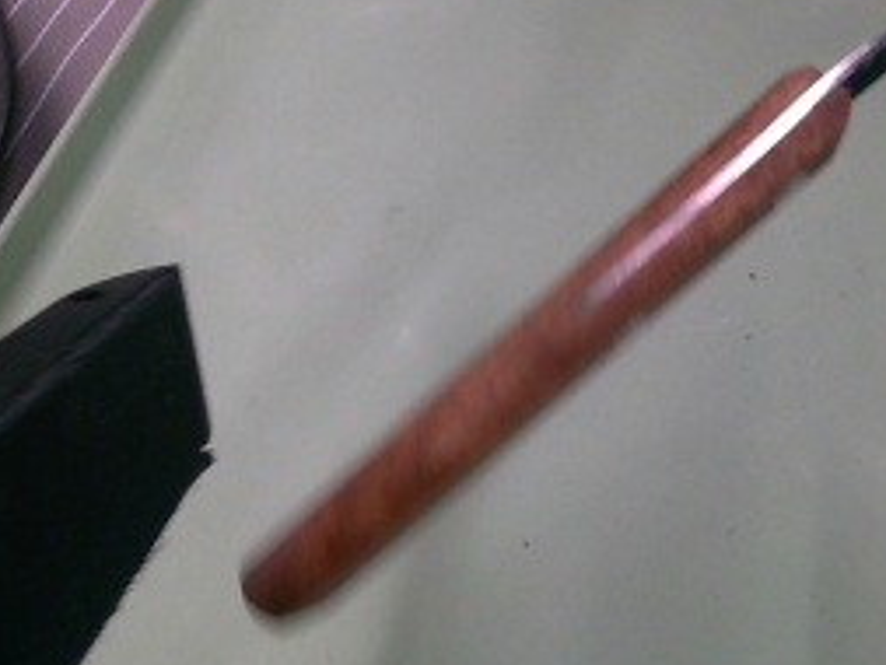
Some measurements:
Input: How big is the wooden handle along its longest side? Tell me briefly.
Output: That's around 10.2 cm.
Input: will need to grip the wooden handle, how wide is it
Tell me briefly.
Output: 1.1 cm
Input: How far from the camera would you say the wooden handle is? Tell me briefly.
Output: Close to 9.5 cm.
